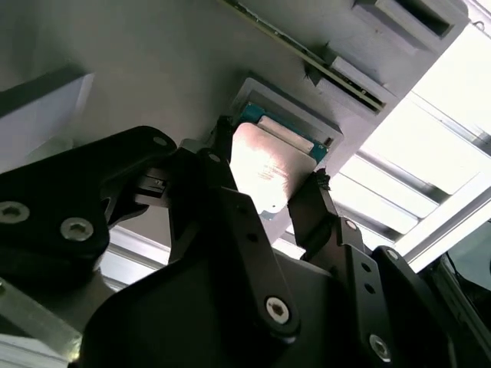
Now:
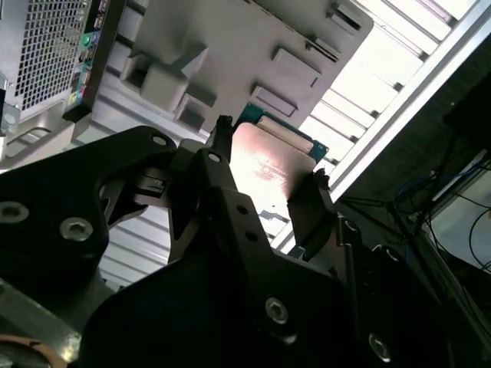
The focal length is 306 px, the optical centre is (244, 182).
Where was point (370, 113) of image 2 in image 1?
[430, 194]
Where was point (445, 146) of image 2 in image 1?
hidden
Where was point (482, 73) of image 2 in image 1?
out of view
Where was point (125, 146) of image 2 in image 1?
on the gripper
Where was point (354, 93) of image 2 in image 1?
[402, 160]
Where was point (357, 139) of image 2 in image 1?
[400, 234]
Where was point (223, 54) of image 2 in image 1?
[126, 88]
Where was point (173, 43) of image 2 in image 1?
[13, 64]
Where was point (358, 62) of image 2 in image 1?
[418, 102]
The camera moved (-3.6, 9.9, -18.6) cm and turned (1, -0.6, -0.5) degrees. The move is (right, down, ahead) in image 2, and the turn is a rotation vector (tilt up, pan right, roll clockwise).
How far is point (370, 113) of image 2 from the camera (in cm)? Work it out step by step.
In image 1: (430, 194)
Lens distortion: small
Without the rotation = (430, 194) rotated by (-1, 0.6, 0.5) degrees = (434, 201)
Shift in y = 201 - 113 = 88 px
Pixels from centre = 201 - 182 = 19 px
Depth = (focal length * move down - pixels from centre * move ahead) / shift = (306 * 9.9 - 19 * (-18.6)) / 88 = (3029.4 - (-353.4)) / 88 = 3382.8 / 88 = 38.4 cm
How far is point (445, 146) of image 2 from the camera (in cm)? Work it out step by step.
In image 1: hidden, so can't triangulate
Depth ~ 127.6 cm
